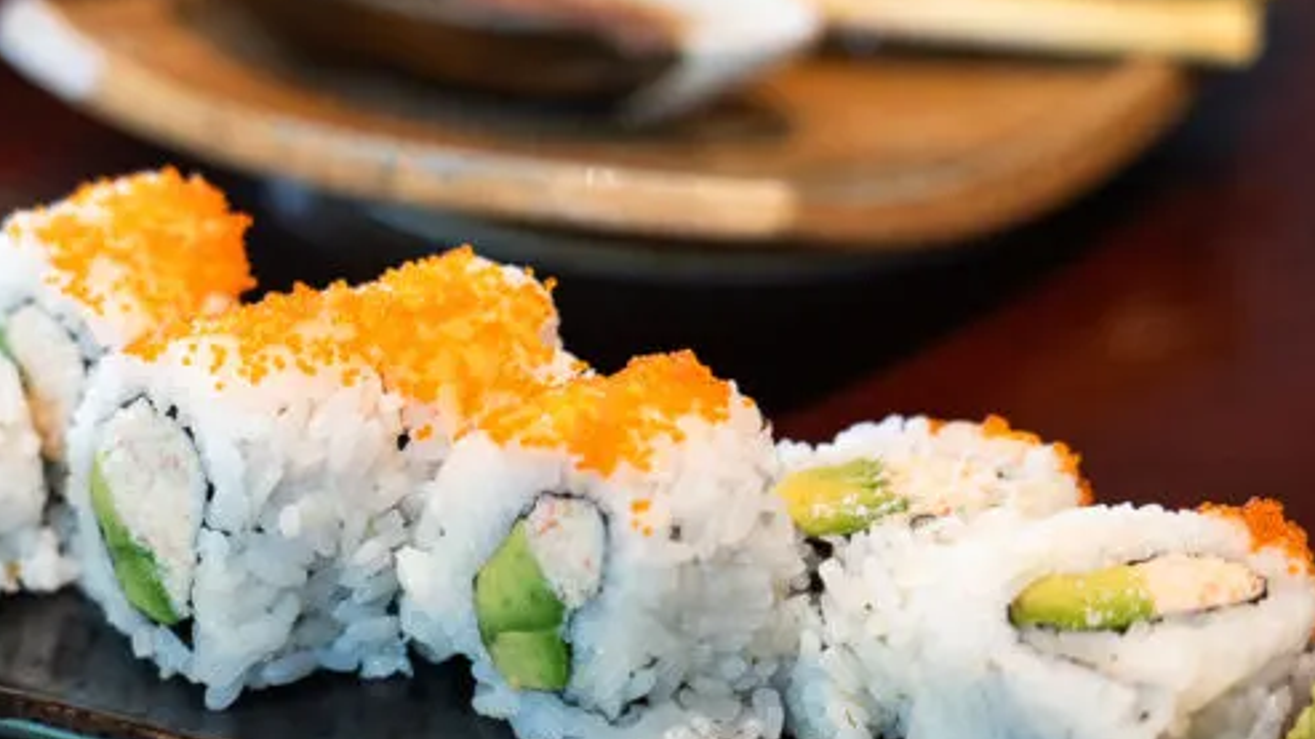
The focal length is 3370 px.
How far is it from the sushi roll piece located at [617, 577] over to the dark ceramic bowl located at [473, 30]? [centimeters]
Around 14.8 cm
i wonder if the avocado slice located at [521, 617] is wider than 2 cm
No
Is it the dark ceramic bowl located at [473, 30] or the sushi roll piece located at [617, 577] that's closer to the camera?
The sushi roll piece
